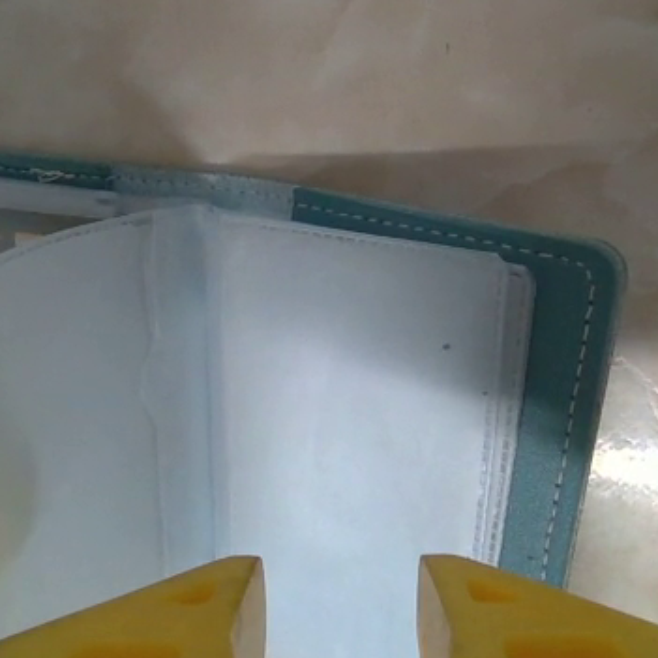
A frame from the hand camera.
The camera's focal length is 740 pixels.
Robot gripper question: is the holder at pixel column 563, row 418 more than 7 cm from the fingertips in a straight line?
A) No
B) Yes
A) No
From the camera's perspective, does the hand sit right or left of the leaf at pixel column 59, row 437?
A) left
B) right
B) right
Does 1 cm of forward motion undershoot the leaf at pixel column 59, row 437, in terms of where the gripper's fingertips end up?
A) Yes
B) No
A) Yes
